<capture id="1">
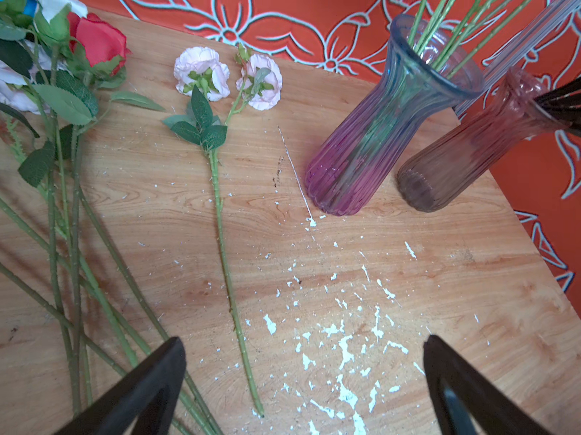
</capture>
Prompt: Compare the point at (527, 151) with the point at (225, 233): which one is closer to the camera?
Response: The point at (225, 233), I think.

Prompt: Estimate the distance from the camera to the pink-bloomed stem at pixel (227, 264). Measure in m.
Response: 0.289 m.

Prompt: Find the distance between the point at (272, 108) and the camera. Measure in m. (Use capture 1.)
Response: Looks like 0.434 m.

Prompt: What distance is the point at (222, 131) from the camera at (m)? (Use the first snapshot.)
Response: Close to 0.333 m.

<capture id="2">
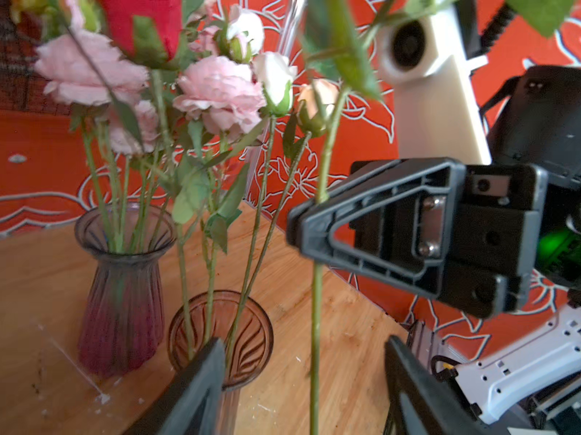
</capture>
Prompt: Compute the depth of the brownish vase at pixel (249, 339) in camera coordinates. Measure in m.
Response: 0.268 m from the camera.

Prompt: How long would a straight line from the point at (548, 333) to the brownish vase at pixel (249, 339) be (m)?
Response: About 0.419 m.

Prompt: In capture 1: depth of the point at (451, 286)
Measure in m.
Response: It's roughly 0.391 m from the lens.

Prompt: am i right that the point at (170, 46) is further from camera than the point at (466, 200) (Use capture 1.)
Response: Nope.

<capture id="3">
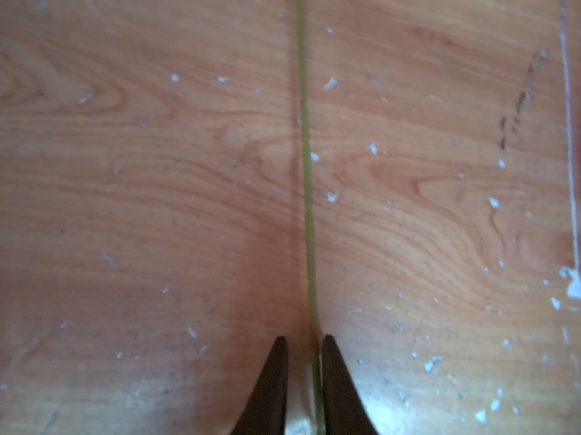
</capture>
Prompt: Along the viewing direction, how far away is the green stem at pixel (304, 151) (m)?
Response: Roughly 0.103 m.

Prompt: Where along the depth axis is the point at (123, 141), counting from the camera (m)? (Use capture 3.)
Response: Roughly 0.096 m.

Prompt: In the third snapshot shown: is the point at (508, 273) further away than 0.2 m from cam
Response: Nope.

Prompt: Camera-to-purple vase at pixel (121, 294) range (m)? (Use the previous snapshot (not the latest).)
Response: 0.311 m, roughly.

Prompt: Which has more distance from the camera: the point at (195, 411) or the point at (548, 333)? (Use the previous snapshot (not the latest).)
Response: The point at (548, 333) is the farther one.

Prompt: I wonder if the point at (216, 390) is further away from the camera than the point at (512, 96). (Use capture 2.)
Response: Nope.

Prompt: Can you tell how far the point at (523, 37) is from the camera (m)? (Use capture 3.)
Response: The camera is 0.117 m from the point at (523, 37).

